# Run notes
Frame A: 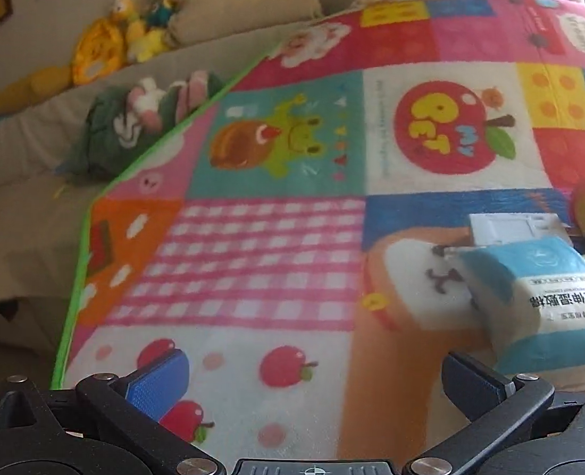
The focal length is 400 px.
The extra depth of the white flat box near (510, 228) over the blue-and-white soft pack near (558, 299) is 4.2 inches.
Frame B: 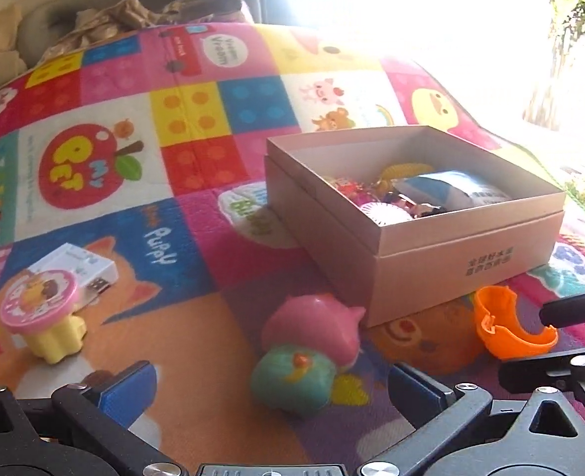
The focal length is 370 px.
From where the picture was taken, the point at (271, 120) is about 20.3 inches away.
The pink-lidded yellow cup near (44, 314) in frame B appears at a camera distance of 6.7 inches.
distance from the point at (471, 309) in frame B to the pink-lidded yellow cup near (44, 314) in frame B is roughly 10.6 inches
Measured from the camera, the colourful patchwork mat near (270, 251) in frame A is 13.1 inches away.
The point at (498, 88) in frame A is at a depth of 16.3 inches.
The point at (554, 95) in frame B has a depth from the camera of 52.3 inches.
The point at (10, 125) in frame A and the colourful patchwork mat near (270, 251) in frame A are 64.7 inches apart.
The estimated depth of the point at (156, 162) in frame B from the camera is 17.4 inches.
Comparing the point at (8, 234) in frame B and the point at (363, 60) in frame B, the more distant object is the point at (363, 60) in frame B.
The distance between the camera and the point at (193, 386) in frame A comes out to 8.4 inches.
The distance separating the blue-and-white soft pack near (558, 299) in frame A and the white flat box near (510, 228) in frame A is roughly 4.7 inches.
